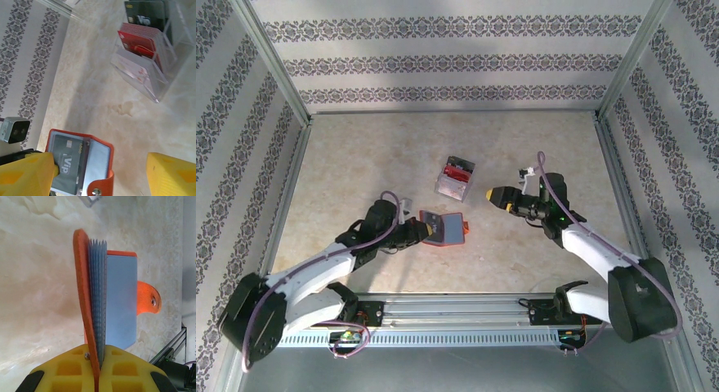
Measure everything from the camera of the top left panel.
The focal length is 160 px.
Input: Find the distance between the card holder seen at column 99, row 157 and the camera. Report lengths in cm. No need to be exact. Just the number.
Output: 22
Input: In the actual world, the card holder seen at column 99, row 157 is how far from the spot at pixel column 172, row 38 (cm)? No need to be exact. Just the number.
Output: 18
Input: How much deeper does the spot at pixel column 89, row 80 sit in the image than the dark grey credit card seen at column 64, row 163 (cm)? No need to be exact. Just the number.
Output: 19
